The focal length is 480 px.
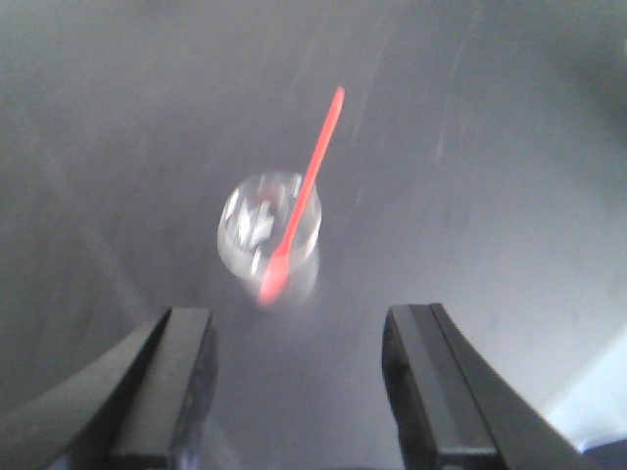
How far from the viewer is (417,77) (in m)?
0.41

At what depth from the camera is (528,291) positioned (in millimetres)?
321

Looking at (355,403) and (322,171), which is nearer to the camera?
(355,403)

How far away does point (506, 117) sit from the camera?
1.271 feet

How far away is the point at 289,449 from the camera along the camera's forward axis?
288mm

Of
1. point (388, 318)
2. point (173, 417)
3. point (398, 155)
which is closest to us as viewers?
point (173, 417)

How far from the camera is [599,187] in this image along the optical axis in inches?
13.83

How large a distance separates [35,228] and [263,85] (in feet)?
0.71

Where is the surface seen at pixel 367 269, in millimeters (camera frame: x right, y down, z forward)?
(46, 39, 337)

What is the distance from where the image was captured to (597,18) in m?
0.43

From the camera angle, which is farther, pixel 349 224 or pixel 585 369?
pixel 349 224

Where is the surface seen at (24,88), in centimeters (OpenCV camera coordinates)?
(-25.6, -11.5, 44.9)

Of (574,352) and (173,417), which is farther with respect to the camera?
(574,352)

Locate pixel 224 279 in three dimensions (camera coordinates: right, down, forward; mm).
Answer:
(-55, 47, 343)

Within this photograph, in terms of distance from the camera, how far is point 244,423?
0.30 metres

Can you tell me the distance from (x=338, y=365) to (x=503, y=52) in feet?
0.98

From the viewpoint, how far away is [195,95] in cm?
42.7

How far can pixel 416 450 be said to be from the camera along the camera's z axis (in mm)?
83

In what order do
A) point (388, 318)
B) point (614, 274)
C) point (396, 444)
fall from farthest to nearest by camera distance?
point (614, 274)
point (396, 444)
point (388, 318)

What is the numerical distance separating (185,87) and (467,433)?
0.41m

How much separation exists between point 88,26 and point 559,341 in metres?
0.49

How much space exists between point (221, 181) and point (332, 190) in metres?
0.09

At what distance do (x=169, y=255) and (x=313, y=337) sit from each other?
0.12 meters
